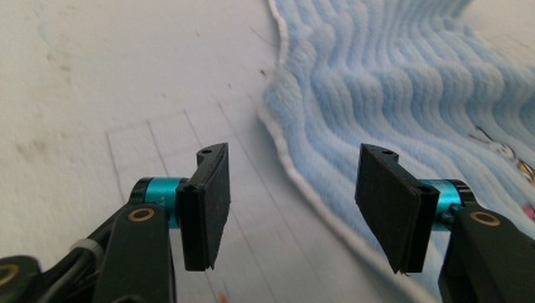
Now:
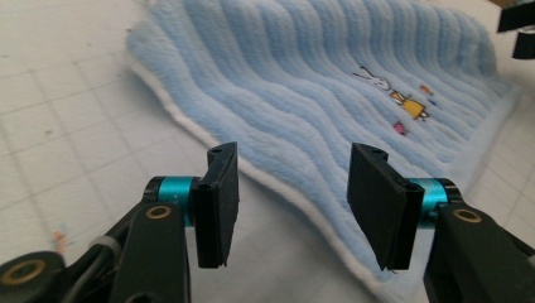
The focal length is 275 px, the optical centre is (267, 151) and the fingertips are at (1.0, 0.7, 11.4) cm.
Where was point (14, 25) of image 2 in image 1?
[169, 65]
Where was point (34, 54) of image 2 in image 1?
[186, 95]
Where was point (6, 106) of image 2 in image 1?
[168, 147]
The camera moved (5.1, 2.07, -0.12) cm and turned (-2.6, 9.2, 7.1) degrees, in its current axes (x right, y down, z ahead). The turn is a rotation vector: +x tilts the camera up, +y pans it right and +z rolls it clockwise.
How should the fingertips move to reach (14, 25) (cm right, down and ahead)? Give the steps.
Match in image 1: (169, 65)
Lens distortion: small
Corrected for the turn = (169, 65) rotated by (2.6, -9.2, -7.1) degrees = (102, 61)
Parallax in x = 102 - 14 = 88 px
Pixels from centre = 102 - 267 = -165 px
Depth = (focal length · move right - pixels from centre · move ahead) / parallax = (275 · 5.1 - (-165) · (-0.12)) / 88 = (1402.5 - 19.8) / 88 = 1382.7 / 88 = 15.7 cm
Right of the camera ≈ -14.6 cm
Down from the camera ≈ -7.2 cm
From the fingertips = (right, down, depth) - fingertips = (-14.6, -7.2, 15.7) - (1.0, 0.7, 11.4) = (-15.6, -7.9, 4.3) cm
Is that point where the fingertips would close? no
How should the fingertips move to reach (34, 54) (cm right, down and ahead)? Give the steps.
Match in image 1: (186, 95)
Lens distortion: small
Corrected for the turn = (186, 95) rotated by (2.6, -9.2, -7.1) degrees = (126, 92)
Parallax in x = 126 - 34 = 92 px
Pixels from centre = 126 - 267 = -141 px
Depth = (focal length · move right - pixels from centre · move ahead) / parallax = (275 · 5.1 - (-141) · (-0.12)) / 92 = (1402.5 - 16.92) / 92 = 1385.58 / 92 = 15.1 cm
Right of the camera ≈ -13.0 cm
Down from the camera ≈ -5.3 cm
From the fingertips = (right, down, depth) - fingertips = (-13.0, -5.3, 15.1) - (1.0, 0.7, 11.4) = (-14.0, -6.0, 3.7) cm
Is that point where the fingertips would close? no
